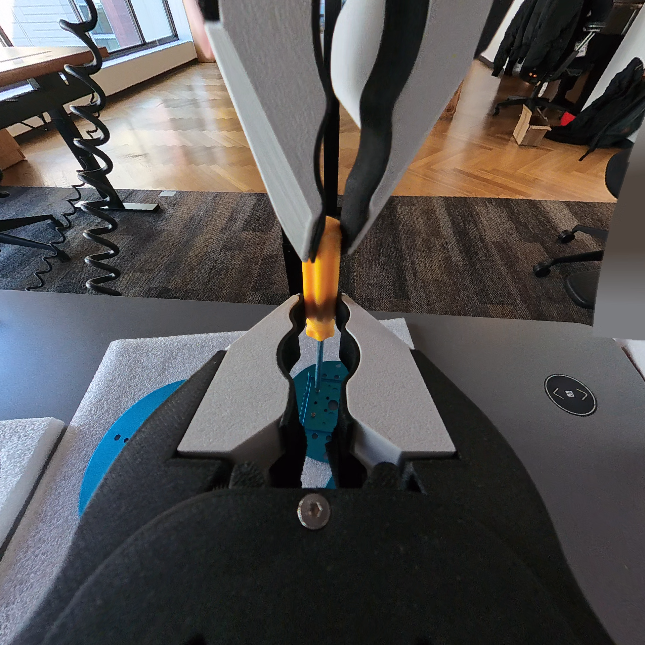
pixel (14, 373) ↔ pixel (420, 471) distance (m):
0.347
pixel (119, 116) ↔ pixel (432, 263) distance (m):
4.015
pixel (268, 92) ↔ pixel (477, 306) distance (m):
1.353
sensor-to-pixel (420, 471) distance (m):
0.060
